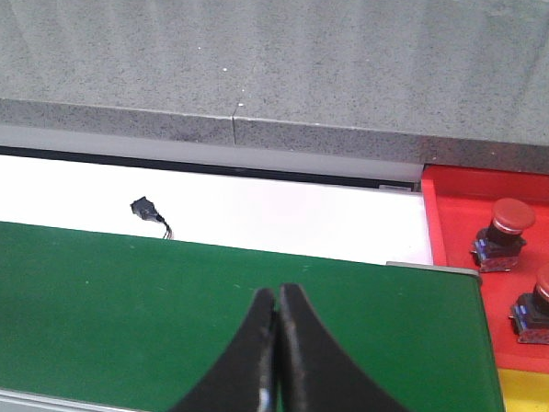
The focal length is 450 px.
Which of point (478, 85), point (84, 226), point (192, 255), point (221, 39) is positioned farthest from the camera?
point (221, 39)

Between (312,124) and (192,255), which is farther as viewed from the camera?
(312,124)

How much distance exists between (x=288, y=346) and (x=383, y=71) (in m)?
0.558

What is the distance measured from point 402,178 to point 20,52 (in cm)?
53.9

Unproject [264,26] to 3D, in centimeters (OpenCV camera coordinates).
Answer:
(-1.5, -27.4, 68.9)

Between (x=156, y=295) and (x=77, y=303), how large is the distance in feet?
0.204

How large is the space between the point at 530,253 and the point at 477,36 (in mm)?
345

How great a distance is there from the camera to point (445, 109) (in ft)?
1.706

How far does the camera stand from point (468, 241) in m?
0.501

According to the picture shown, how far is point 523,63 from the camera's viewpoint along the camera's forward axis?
1.971ft

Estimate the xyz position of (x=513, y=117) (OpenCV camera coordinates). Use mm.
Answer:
(267, -99, 509)

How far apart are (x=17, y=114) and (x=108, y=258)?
27.4 centimetres

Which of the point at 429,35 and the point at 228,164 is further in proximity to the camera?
the point at 429,35

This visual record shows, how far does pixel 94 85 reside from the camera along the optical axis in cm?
55.9

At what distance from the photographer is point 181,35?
2.180ft

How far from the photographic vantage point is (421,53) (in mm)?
623

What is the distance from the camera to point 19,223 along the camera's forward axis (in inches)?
16.72

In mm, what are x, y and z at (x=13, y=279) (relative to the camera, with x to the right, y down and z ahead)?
(-218, 61, 383)

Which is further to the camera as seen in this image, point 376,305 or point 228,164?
point 228,164

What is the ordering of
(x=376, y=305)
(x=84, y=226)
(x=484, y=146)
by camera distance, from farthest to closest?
(x=84, y=226)
(x=484, y=146)
(x=376, y=305)

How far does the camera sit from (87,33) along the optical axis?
0.667m

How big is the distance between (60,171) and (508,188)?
0.550 metres

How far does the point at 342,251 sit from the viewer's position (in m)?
0.494
